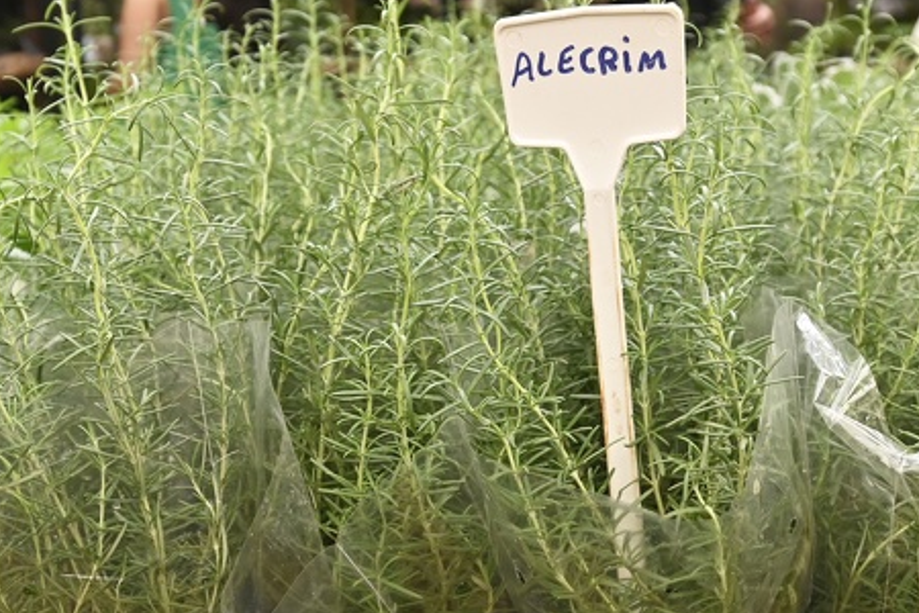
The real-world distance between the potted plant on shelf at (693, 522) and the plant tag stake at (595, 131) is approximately 6.8 inches.
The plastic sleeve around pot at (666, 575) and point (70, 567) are 10.0 inches apart.
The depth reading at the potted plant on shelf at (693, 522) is 25.9 inches.
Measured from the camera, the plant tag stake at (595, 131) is 26.6 inches away.
